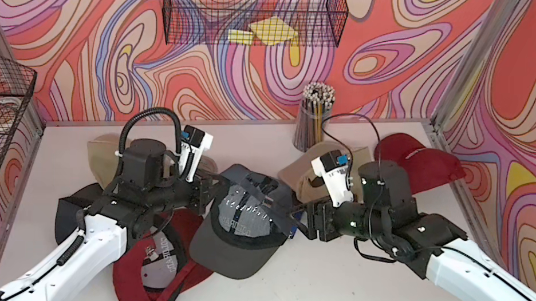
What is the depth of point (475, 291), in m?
0.502
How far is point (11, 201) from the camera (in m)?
1.116
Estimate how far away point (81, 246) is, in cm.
53.7
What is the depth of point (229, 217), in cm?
93.1
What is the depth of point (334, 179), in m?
0.718
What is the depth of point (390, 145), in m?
1.180
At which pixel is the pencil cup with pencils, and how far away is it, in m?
(315, 110), 1.046 m
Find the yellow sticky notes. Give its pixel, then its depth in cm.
(270, 30), 92.3 cm
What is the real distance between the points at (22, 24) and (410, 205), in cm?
95.2
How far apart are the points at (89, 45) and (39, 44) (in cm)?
12.3
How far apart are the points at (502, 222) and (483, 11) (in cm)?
50.9
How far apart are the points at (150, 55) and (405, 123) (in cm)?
76.9
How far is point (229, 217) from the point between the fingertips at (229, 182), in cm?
15.0
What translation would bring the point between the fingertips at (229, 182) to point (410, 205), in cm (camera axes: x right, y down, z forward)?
26.1, 2.6, -19.1
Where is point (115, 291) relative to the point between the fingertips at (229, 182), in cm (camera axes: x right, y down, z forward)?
-23.1, 22.5, 4.9
